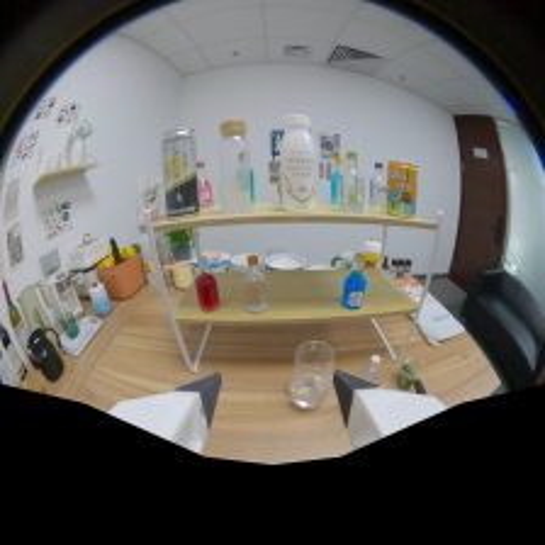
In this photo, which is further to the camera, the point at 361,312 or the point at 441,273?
the point at 441,273

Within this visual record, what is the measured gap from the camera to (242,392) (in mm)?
377

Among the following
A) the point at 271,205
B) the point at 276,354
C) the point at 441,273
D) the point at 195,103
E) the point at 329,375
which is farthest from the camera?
the point at 441,273

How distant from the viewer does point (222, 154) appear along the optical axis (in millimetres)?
260

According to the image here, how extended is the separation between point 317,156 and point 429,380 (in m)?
2.023

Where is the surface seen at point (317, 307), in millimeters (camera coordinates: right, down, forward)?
(81, 61, 373)

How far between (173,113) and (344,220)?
86.69 inches

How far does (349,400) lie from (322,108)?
91.17 inches

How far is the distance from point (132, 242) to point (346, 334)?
1.397m

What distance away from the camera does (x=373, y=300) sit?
0.387 metres

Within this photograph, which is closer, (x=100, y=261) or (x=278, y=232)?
(x=100, y=261)

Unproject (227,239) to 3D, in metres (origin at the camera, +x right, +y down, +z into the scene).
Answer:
(-0.471, -0.359, 2.167)

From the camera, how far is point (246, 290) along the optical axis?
1.147 ft

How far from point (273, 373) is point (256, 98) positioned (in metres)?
2.251

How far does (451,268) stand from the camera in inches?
88.43

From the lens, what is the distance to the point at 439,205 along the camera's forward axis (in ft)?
6.387

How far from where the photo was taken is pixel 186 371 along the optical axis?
1.384 ft

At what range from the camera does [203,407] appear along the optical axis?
93 mm

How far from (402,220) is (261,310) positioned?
277 mm

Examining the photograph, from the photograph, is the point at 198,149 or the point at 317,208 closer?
the point at 317,208

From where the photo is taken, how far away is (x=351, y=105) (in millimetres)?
1541

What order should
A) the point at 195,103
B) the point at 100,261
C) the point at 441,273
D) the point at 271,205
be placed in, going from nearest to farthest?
1. the point at 271,205
2. the point at 100,261
3. the point at 195,103
4. the point at 441,273

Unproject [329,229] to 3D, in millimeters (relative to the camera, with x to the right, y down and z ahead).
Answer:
(592, -459, 2125)
